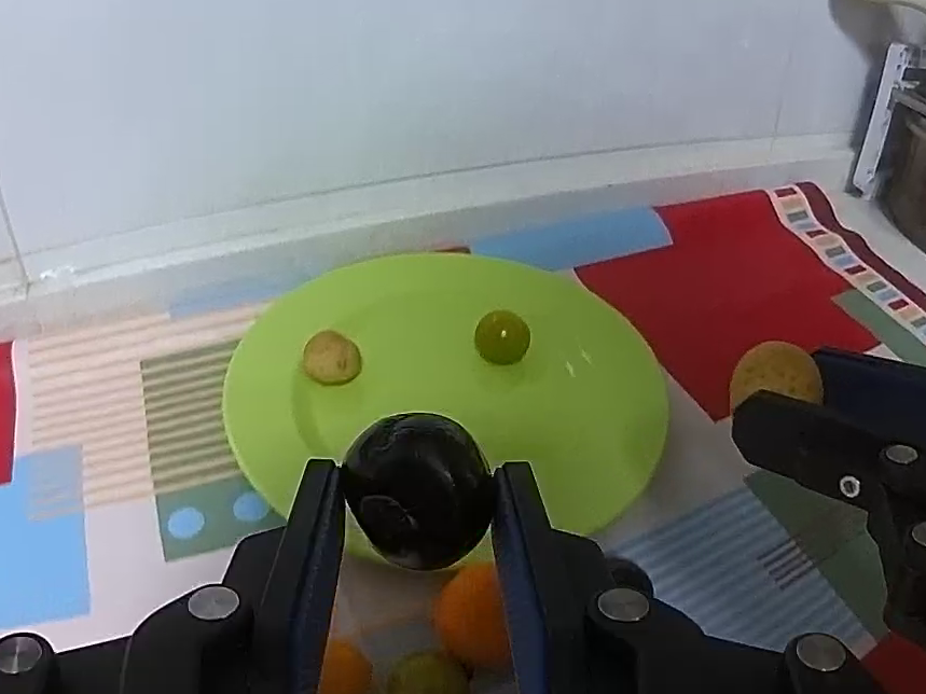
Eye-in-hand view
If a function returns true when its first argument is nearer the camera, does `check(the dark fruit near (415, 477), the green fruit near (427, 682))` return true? yes
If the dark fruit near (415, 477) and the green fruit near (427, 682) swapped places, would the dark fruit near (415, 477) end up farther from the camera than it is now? yes
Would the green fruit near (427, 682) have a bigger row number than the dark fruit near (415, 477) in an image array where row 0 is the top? yes
